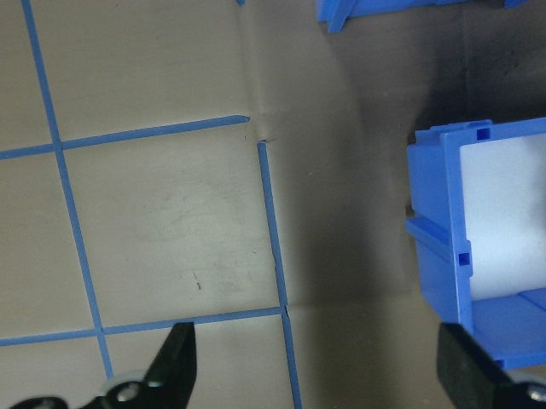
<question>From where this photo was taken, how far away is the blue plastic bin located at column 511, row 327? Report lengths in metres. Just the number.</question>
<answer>0.411</answer>
